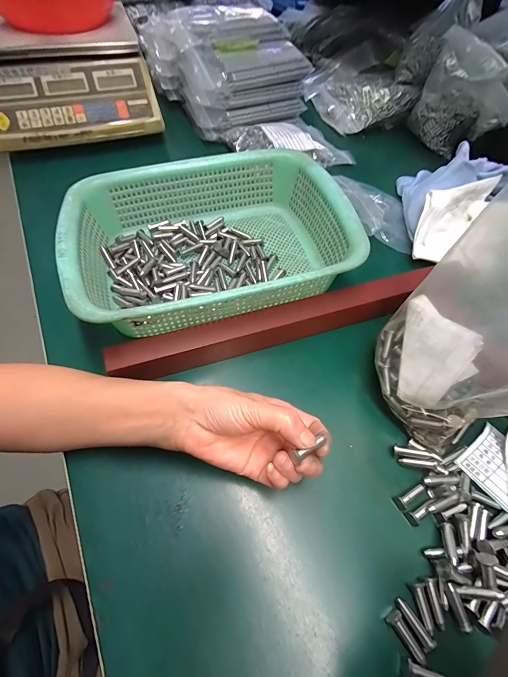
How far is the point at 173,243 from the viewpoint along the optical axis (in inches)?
16.13

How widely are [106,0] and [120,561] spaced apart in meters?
0.74

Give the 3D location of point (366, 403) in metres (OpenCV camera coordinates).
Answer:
(0.112, 0.064, 0.315)

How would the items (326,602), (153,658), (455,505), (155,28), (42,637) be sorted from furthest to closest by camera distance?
(155,28)
(42,637)
(455,505)
(326,602)
(153,658)

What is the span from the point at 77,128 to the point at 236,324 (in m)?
0.43

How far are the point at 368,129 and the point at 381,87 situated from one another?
0.222ft

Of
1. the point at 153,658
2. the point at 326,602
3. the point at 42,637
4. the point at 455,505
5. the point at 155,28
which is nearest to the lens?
the point at 153,658

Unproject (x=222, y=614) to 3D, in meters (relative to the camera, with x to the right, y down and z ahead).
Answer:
(-0.022, 0.195, 0.221)

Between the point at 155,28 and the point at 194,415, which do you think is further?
the point at 155,28

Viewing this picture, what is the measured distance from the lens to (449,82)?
50.7 cm

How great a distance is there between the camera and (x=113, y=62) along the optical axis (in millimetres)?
499

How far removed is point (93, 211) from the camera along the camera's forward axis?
14.55 inches

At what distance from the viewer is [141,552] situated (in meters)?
0.24

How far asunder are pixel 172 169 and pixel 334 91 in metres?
0.41

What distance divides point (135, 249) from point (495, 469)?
0.43 m

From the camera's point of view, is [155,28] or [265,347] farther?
[155,28]

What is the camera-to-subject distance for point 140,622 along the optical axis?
0.21m

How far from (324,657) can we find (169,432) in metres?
0.19

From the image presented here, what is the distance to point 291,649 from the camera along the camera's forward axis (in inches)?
8.42

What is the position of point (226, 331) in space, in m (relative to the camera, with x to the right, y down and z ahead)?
(-0.027, -0.006, 0.308)

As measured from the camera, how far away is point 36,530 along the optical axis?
0.39 meters

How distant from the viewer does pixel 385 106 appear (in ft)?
1.85

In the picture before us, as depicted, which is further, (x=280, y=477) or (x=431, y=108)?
(x=431, y=108)
